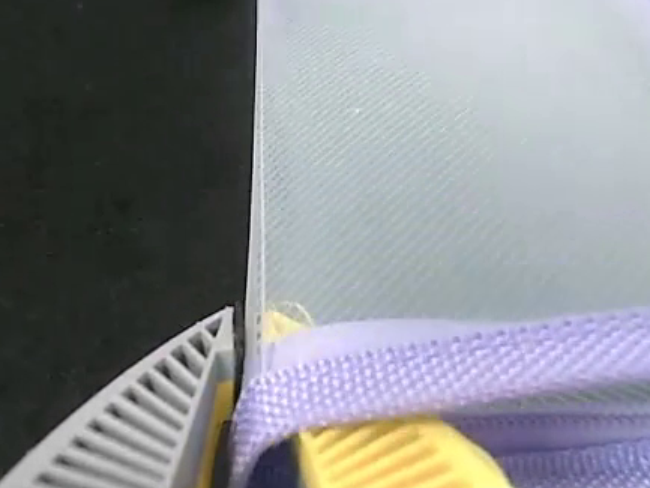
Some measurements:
Of pixel (475, 101) and pixel (180, 463), nearest the camera position is pixel (180, 463).
